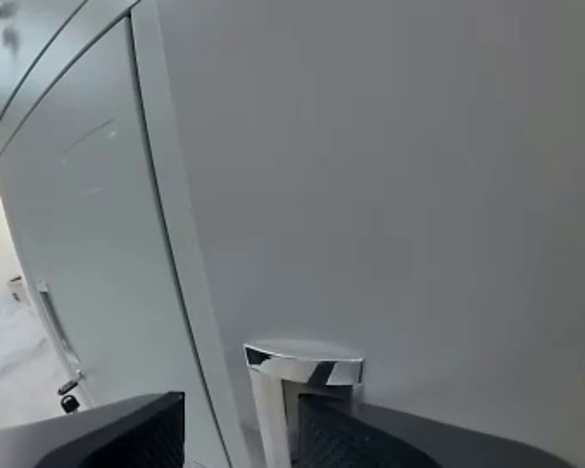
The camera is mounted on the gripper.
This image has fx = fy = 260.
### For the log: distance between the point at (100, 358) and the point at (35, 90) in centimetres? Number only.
22.7

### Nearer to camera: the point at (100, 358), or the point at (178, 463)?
point at (178, 463)

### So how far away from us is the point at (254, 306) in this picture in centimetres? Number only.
10.0

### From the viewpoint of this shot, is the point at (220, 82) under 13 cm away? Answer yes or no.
Yes

